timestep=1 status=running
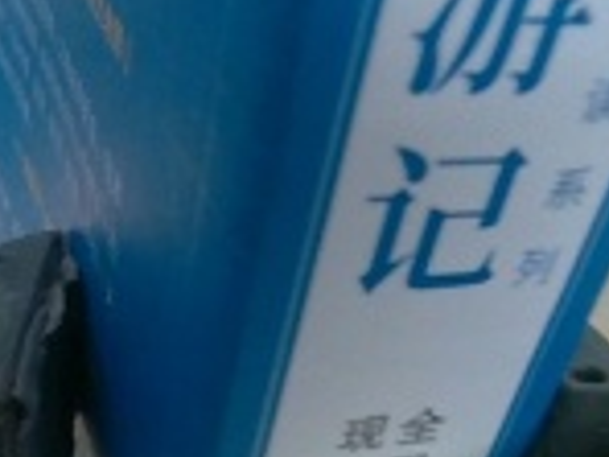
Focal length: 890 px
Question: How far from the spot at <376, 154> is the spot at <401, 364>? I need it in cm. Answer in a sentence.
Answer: It's about 1.7 centimeters.

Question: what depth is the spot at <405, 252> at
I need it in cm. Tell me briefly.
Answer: Approximately 5.9 centimeters.

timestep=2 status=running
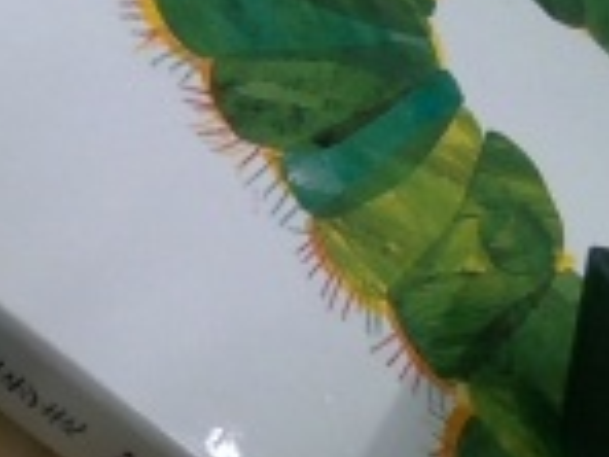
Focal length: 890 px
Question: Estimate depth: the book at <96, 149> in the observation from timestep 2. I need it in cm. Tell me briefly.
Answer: Roughly 7.8 centimeters from the viewpoint.

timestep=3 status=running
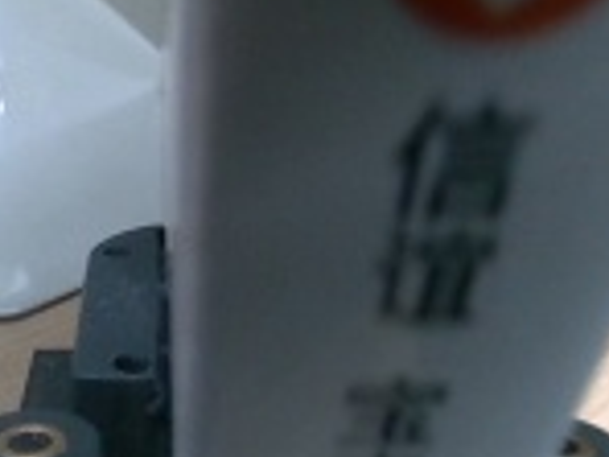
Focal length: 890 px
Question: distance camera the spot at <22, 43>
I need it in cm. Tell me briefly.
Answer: Somewhere near 23.0 centimeters.

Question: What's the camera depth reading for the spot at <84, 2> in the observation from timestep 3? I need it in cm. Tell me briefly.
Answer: Around 24.9 centimeters.

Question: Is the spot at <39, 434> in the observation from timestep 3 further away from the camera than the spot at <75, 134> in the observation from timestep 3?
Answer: No

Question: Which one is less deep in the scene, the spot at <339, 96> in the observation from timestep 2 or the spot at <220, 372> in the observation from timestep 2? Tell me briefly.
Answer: The spot at <220, 372> in the observation from timestep 2.

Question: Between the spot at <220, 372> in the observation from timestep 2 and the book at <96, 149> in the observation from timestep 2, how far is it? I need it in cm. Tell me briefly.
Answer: Just about 2.2 centimeters.

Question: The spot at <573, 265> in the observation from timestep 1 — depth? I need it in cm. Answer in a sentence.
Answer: Its depth is about 6.5 centimeters.

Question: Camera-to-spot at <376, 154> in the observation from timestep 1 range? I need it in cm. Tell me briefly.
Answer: Maybe 5.4 centimeters.

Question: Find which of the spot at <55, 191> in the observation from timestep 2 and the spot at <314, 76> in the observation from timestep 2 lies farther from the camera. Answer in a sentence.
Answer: The spot at <314, 76> in the observation from timestep 2 is the more distant one.

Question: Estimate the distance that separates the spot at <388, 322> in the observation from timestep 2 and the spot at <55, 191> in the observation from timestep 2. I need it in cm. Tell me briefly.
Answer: Roughly 3.5 centimeters in a straight line.

